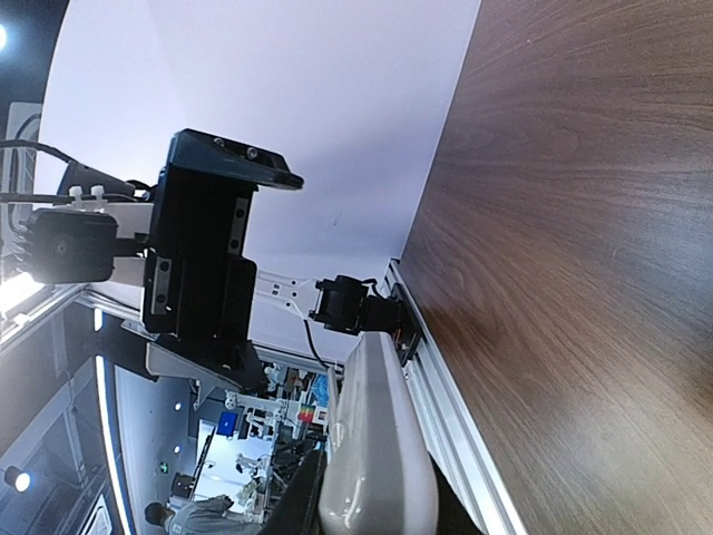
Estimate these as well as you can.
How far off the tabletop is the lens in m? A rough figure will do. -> 0.19 metres.
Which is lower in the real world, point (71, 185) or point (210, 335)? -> Point (210, 335).
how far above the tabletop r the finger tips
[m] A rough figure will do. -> 0.16 metres.
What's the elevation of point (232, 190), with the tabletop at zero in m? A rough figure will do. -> 0.24 metres.
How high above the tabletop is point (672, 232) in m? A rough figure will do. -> 0.00 metres.
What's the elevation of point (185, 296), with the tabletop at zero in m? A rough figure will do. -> 0.26 metres.
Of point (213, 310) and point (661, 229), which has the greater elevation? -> Point (213, 310).
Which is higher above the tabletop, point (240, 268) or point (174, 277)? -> Point (174, 277).
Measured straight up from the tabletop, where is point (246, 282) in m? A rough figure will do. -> 0.22 metres.
